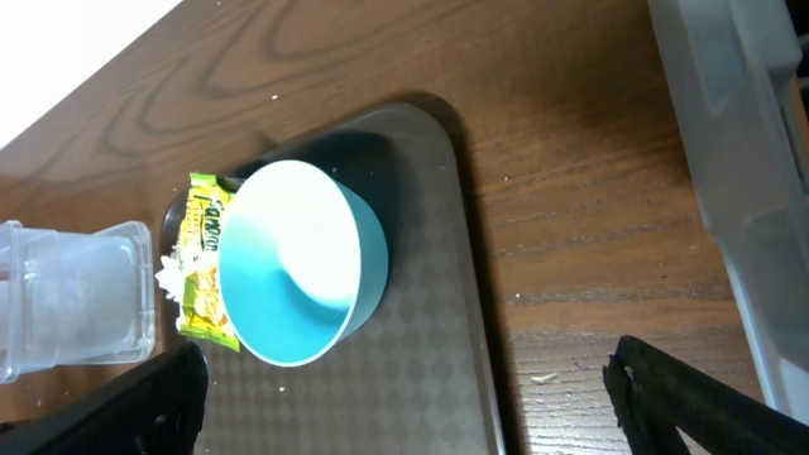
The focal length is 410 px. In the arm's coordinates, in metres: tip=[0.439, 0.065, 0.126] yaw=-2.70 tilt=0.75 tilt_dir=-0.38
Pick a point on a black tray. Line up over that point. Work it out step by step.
Black tray: pixel (395, 396)
Going straight down, the gripper lands at: (542, 316)
Gap right in the image ≈ -0.087 m
Gap up in the image ≈ -0.054 m
Image right, in the arm's axes = (cos(yaw), sin(yaw)) = (cos(-2.70), sin(-2.70)) = (-0.904, -0.427)
Image up, in the arm's axes = (-sin(yaw), cos(yaw)) = (0.427, -0.904)
Move = gap right × image right + gap up × image up = -0.087 × (-0.904, -0.427) + (-0.054) × (0.427, -0.904) = (0.056, 0.086) m
New position = tip + move = (0.439, 0.065) + (0.056, 0.086) = (0.495, 0.151) m
Distance to move = √(0.056² + 0.086²) = 0.103 m
Lined up before moving (within 0.02 m)? 0.103 ≥ 0.02, so no
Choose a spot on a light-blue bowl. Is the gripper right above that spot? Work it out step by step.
Light-blue bowl: pixel (301, 244)
Going straight down, the gripper lands at: (542, 316)
Gap right in the image ≈ -0.165 m
Gap up in the image ≈ 0.039 m
Image right, in the arm's axes = (cos(yaw), sin(yaw)) = (cos(-2.70), sin(-2.70)) = (-0.904, -0.427)
Image up, in the arm's axes = (-sin(yaw), cos(yaw)) = (0.427, -0.904)
Move = gap right × image right + gap up × image up = -0.165 × (-0.904, -0.427) + 0.039 × (0.427, -0.904) = (0.166, 0.035) m
New position = tip + move = (0.439, 0.065) + (0.166, 0.035) = (0.605, 0.100) m
Distance to move = √(0.166² + 0.035²) = 0.170 m
Lined up (within 0.02 m)? 0.170 ≥ 0.02, so no
